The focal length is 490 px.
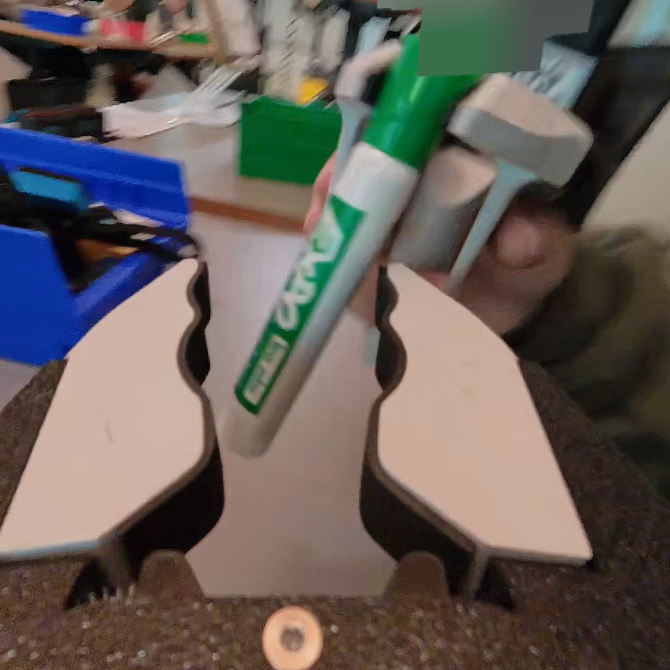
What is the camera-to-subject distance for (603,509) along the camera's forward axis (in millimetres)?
71

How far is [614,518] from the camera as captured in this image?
7.0cm

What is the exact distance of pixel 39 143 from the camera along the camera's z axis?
16.67 inches

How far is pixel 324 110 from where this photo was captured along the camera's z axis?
0.860 meters

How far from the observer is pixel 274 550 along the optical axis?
242 millimetres

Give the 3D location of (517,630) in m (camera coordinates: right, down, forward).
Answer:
(0.018, 0.030, 0.054)

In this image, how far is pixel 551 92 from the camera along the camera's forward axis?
8.67 inches

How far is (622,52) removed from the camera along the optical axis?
3.493 feet

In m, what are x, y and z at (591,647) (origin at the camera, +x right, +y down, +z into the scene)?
(0.027, 0.033, 0.057)

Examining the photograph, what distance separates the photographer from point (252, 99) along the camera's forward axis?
32.36 inches

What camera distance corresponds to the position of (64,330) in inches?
11.36
